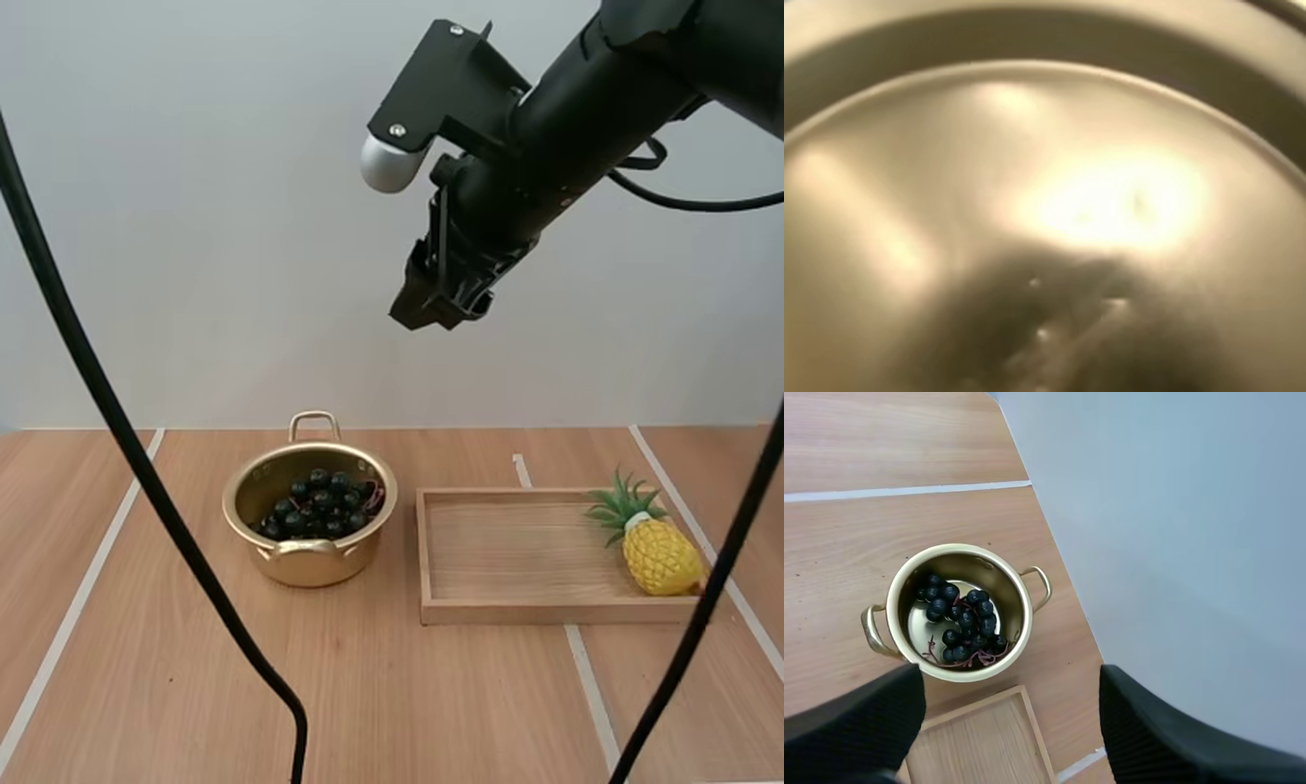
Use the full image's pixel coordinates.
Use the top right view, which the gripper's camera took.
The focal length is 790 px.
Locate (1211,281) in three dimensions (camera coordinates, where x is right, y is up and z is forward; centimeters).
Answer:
(2.8, -1.4, 12.9)

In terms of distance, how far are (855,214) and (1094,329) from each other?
0.143ft

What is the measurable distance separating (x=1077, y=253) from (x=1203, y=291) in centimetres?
2.2

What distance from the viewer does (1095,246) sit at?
0.423ft

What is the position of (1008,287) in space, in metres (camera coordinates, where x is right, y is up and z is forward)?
(-0.006, -0.015, 0.129)

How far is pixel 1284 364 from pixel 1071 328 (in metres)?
0.037

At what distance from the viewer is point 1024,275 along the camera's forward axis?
129mm

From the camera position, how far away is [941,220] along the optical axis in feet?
0.431

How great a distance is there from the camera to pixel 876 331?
131 mm

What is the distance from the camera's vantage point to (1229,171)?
5.15 inches

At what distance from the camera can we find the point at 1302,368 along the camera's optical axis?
129mm

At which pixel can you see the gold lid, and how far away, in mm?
(1063, 222), 130 mm

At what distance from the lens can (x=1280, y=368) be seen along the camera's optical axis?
129 millimetres

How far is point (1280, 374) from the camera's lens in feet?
0.422
